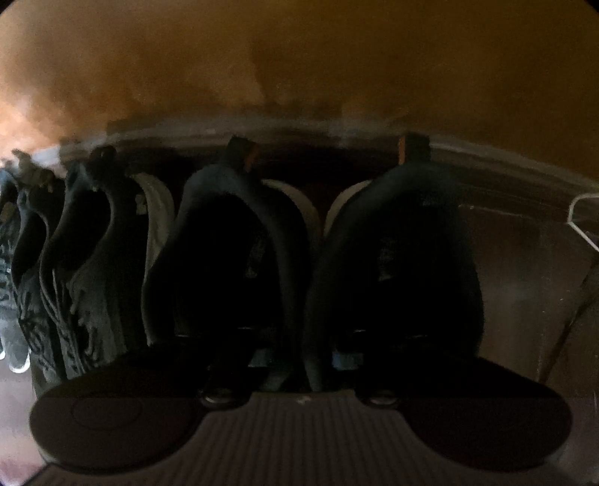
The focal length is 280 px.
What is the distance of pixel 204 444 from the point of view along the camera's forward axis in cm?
4.0

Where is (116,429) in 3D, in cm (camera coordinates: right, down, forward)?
(-3.8, 3.7, 3.9)

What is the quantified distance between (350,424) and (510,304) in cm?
22.5

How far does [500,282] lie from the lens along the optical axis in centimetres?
19.4

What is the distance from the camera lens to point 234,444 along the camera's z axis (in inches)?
1.63

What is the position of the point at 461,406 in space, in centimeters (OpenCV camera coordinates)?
(3.6, 3.5, 4.7)

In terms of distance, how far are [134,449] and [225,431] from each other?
0.019m

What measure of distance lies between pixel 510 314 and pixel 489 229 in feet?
0.256

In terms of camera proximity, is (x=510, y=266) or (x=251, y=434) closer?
(x=251, y=434)

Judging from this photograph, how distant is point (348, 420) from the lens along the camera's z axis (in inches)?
1.91

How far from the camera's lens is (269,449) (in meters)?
0.041

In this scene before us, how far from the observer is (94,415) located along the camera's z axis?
0.133 ft

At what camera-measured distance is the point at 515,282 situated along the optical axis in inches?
7.56

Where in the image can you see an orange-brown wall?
(299, 74)

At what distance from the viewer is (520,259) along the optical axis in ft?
0.639

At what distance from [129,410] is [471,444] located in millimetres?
71

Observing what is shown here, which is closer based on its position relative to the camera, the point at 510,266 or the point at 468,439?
the point at 468,439
